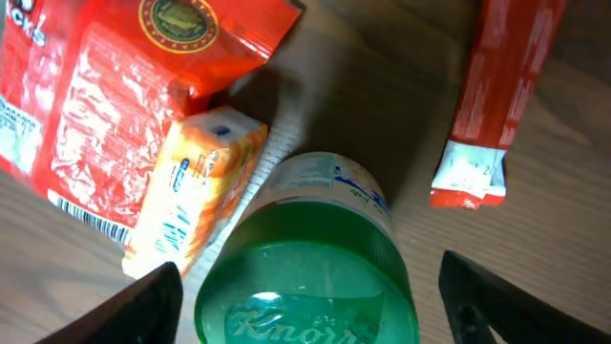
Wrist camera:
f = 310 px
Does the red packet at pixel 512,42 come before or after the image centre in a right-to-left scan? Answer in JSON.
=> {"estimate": "before"}
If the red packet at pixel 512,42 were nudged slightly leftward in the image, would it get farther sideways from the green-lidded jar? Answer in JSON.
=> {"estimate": "no"}
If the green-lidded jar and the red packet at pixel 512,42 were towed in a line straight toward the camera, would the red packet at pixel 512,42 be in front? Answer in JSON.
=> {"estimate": "no"}
